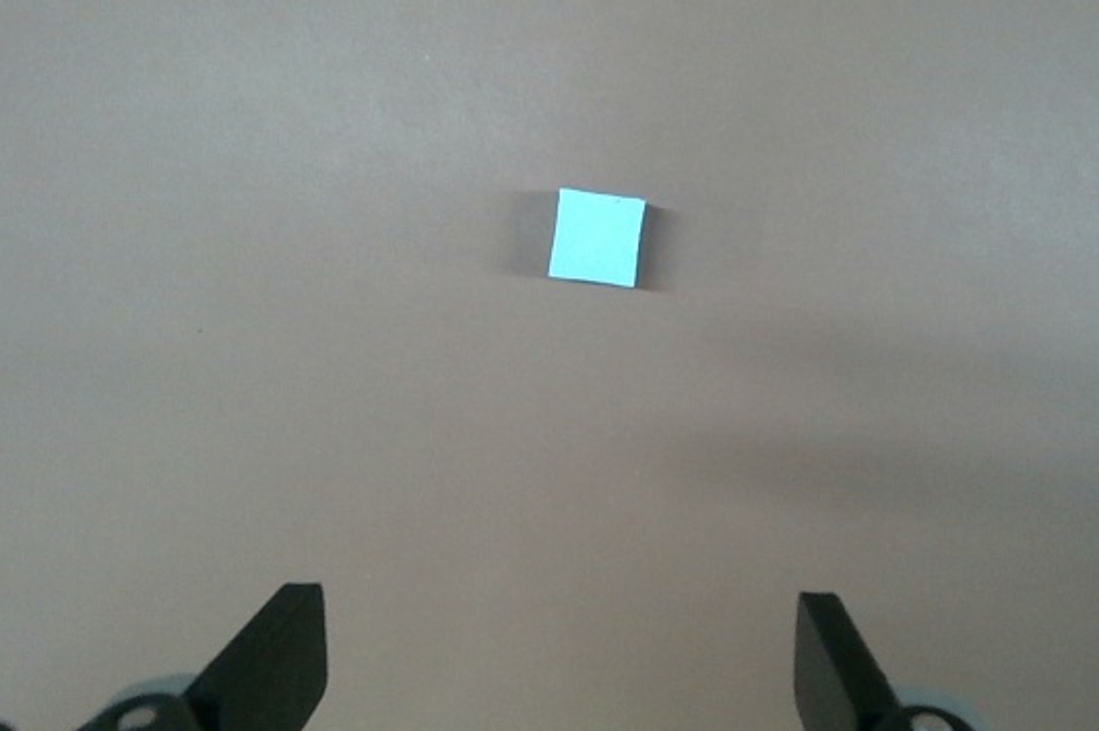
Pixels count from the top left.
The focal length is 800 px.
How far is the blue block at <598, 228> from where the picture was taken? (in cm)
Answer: 53.7 cm
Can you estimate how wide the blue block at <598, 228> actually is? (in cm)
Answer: 5.7 cm
